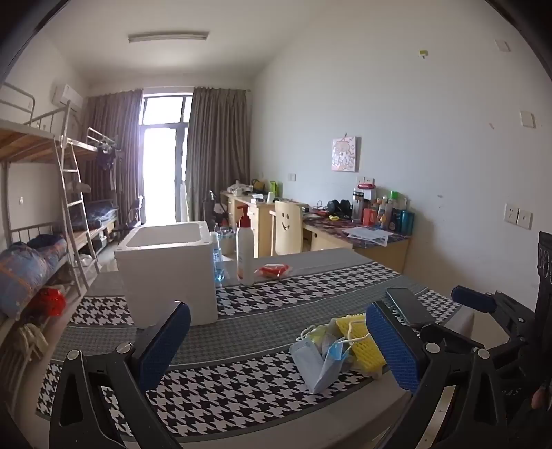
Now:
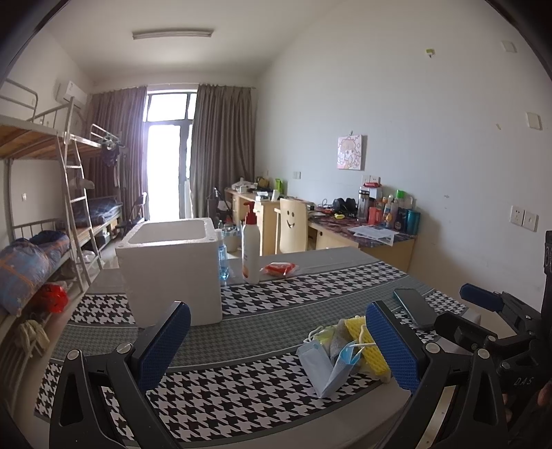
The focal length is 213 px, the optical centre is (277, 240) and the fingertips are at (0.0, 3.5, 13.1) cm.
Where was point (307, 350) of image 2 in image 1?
[299, 348]
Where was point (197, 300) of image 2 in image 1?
[194, 301]
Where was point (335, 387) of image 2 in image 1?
[326, 383]
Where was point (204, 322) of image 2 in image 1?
[200, 322]
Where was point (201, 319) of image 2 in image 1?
[197, 320]
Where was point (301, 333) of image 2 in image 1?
[294, 332]
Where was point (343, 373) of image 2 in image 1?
[333, 370]
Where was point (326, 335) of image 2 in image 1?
[318, 333]
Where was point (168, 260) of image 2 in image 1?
[165, 262]
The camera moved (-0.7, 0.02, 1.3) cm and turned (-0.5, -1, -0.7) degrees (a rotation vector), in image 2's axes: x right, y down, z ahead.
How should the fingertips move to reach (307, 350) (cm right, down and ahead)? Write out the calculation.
Same point in image 1: (299, 348)
Lens distortion: too large to triangulate
Depth by eye ≈ 27.0 cm
Right of the camera ≈ 4.2 cm
Down from the camera ≈ 15.5 cm
Offset = (right, down, depth) - fingertips = (4.2, 15.5, 27.0) - (0.0, 3.5, 13.1) = (4.2, 12.0, 13.9) cm
Is that point where the fingertips would close? no
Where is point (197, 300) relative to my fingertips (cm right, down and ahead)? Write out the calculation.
Same point in image 1: (194, 301)
Lens distortion: small
With the camera's turn undone = (194, 301) rotated by (0.5, 1, 0.7) degrees = (198, 298)
Parallax in y = 298 - 300 = -2 px, too small to triangulate
Depth by eye ≈ 32.0 cm
Right of the camera ≈ -13.1 cm
Down from the camera ≈ 9.7 cm
Offset = (right, down, depth) - fingertips = (-13.1, 9.7, 32.0) - (0.0, 3.5, 13.1) = (-13.1, 6.2, 18.9) cm
Is that point where the fingertips would close? no
